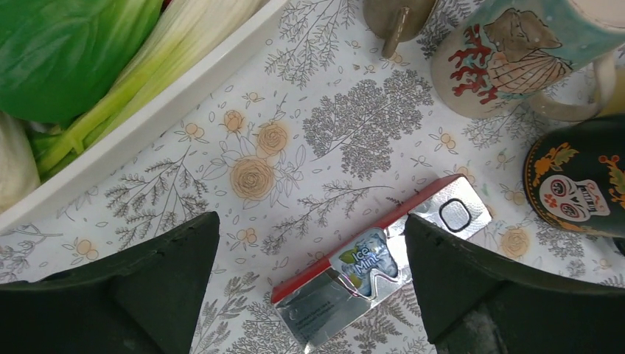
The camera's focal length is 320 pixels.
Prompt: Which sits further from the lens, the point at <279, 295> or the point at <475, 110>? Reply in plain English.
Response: The point at <475, 110>, it's more distant.

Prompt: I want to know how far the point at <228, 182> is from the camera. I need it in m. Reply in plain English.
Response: The point at <228, 182> sits about 0.288 metres away.

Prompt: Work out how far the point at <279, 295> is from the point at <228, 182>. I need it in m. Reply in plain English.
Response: The distance is about 0.109 metres.

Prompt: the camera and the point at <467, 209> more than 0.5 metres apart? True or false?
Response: false

